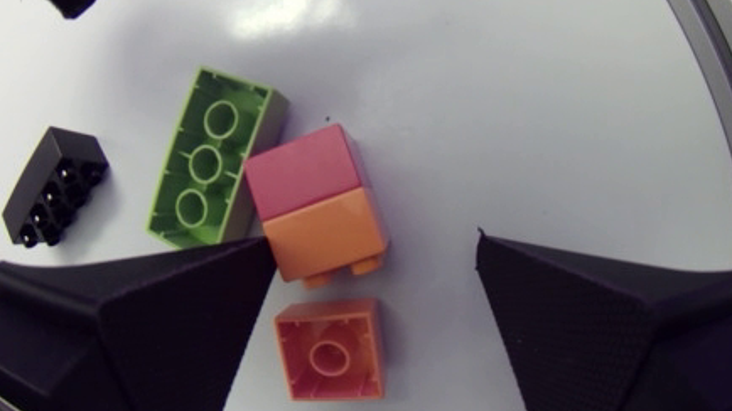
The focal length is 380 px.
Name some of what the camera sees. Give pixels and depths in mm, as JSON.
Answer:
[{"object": "pink brick", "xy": [302, 172], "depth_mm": 107}, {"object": "tabletop", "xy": [528, 71], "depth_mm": 127}, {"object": "orange brick", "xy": [328, 234], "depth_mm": 107}, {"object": "black brick", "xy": [53, 186], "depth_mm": 125}, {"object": "green brick", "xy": [211, 152], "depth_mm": 124}, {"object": "orange-red brick", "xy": [329, 347], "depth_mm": 121}]

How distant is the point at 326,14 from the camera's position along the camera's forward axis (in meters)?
0.136

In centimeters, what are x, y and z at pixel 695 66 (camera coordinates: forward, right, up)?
(11.7, 15.1, 5.5)

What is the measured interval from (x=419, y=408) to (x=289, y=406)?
0.169ft

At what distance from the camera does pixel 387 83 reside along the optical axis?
134 mm

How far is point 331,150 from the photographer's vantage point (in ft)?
0.347

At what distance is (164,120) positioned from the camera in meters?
0.145

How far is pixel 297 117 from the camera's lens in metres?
0.138

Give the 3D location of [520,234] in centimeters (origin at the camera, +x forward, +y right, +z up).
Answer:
(12.9, 5.5, -1.2)

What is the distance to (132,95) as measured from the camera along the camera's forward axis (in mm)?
147

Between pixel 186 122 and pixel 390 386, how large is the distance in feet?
0.401

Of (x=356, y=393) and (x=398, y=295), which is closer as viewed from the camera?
(x=356, y=393)

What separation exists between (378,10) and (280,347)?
4.97 inches

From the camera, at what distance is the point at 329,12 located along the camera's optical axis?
13.6cm

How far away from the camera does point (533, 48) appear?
127 mm

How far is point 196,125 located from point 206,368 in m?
0.086
